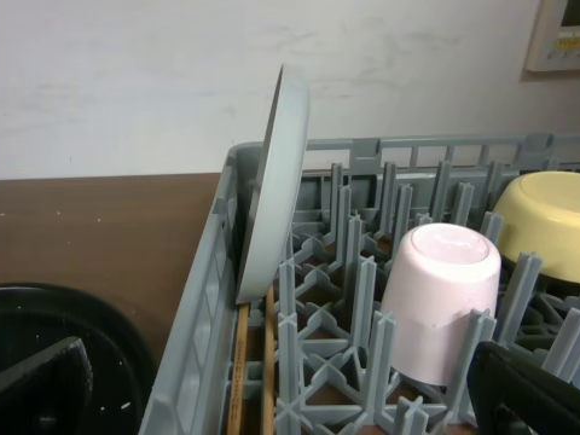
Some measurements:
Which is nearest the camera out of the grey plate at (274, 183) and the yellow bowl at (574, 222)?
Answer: the grey plate
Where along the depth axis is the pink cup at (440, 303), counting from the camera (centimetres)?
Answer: 22.6 centimetres
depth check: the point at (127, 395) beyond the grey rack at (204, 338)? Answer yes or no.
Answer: yes
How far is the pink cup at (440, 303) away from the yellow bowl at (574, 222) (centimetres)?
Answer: 14.6 centimetres
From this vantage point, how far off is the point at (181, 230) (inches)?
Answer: 18.8 inches
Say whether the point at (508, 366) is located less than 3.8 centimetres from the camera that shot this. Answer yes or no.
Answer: no
